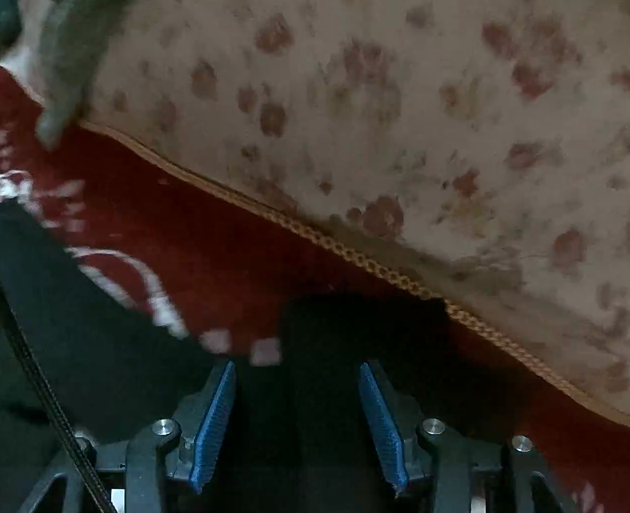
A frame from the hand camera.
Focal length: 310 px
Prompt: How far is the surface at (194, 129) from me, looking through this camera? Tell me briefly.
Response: Estimated at 8.3 inches.

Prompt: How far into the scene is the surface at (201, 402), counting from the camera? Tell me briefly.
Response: The depth is 3.4 inches.

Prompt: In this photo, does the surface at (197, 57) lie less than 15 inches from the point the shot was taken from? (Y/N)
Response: Y

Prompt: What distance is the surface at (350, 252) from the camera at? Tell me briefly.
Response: It's 7.9 inches away.

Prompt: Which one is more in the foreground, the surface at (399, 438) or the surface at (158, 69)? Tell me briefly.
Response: The closer one is the surface at (399, 438).

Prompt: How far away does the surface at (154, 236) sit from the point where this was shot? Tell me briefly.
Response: 7.6 inches, roughly.

